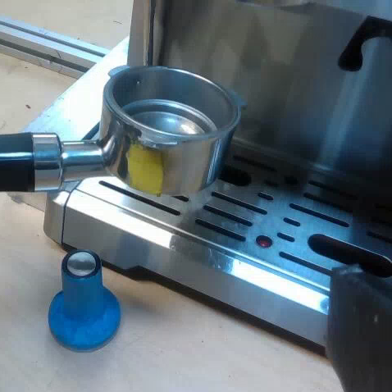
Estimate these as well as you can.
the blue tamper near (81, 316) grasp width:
4.7 cm
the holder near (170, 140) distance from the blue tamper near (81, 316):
17.7 cm
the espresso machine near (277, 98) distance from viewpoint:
37.7 cm
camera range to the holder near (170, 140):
19.5 cm
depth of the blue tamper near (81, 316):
33.3 cm
